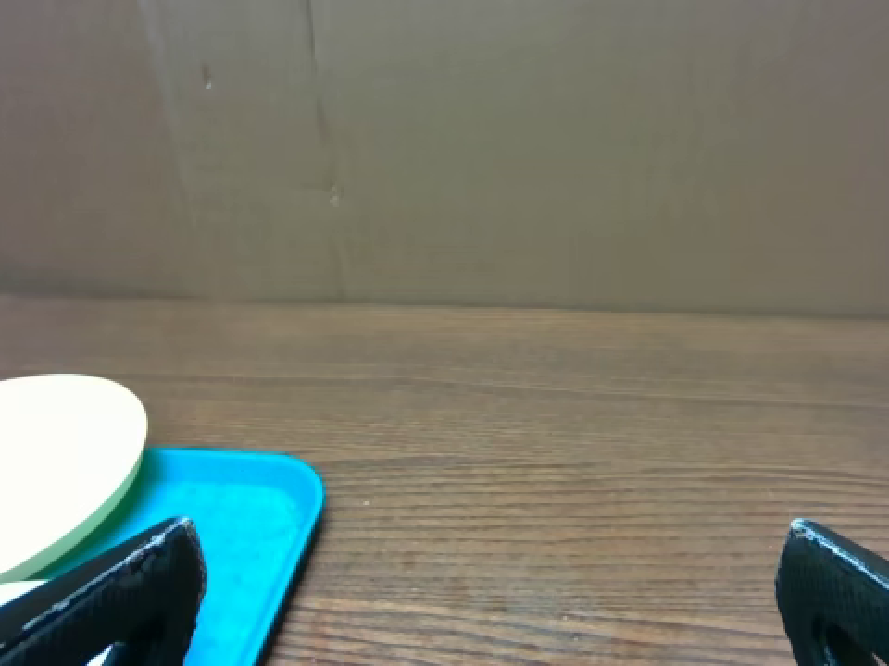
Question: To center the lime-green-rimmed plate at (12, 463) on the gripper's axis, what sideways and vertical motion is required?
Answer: left: 30.2 centimetres / down: 16.2 centimetres

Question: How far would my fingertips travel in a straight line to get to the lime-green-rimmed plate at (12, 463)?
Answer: 41.5 centimetres

